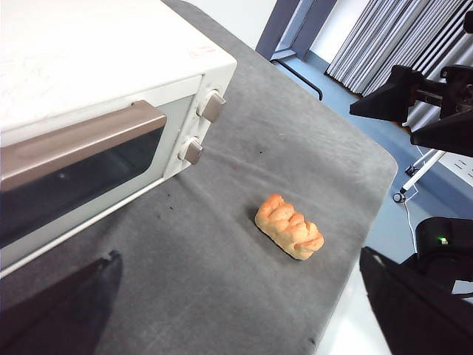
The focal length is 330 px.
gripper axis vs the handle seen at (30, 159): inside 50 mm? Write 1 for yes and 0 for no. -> 0
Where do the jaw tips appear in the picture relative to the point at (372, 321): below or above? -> above
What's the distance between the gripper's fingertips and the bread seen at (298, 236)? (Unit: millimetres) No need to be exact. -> 366 mm
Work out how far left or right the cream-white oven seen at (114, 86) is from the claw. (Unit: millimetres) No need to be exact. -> 98 mm left
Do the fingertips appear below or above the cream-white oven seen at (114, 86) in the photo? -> below
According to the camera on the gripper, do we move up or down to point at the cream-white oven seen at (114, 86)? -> up
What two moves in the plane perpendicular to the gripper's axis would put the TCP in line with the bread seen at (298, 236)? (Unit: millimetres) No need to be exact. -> 78 mm right / 173 mm down
